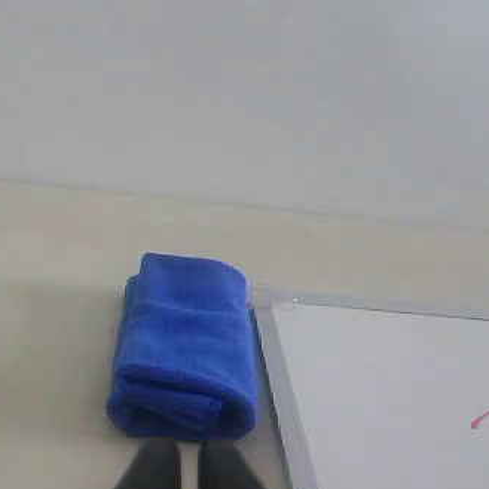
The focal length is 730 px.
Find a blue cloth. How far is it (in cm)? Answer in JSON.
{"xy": [183, 364], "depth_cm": 39.5}
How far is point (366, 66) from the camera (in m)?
0.60
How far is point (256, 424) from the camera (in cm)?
42.5
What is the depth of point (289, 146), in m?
0.64
